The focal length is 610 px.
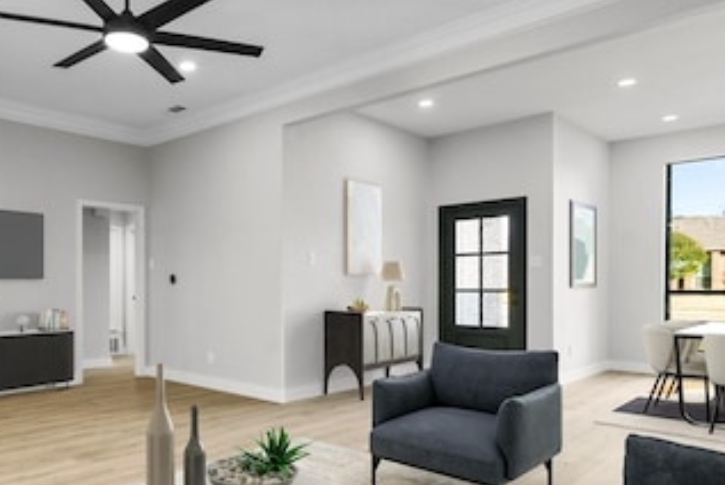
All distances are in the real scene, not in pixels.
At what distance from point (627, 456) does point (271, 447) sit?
120 cm

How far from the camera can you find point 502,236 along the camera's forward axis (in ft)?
24.4

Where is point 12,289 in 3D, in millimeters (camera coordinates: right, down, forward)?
(-3535, 465, 5617)

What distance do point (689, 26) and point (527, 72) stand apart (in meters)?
1.16

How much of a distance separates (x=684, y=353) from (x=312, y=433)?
3619mm

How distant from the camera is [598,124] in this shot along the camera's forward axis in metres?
7.69

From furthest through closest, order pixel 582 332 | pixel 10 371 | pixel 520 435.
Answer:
pixel 582 332, pixel 10 371, pixel 520 435

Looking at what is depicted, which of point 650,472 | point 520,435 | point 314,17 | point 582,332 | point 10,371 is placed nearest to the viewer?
point 650,472

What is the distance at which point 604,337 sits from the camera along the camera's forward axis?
8.36 m

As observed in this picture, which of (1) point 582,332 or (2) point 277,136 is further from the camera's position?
(1) point 582,332

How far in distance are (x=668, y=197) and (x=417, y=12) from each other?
5166 millimetres

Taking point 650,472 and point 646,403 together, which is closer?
point 650,472

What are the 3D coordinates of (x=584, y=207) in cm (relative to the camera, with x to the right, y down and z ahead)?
(244, -37, 782)

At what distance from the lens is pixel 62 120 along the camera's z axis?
610 centimetres

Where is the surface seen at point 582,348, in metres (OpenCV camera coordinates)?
(2.42, 1.26, 7.67)

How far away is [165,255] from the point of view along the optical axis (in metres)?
6.83

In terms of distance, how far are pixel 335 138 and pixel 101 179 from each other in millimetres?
2634

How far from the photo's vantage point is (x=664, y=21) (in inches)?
156

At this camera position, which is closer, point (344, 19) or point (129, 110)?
point (344, 19)

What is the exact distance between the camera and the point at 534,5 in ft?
13.9

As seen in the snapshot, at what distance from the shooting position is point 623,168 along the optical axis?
853cm

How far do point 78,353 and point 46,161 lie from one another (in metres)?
2.08

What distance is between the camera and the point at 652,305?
824 centimetres
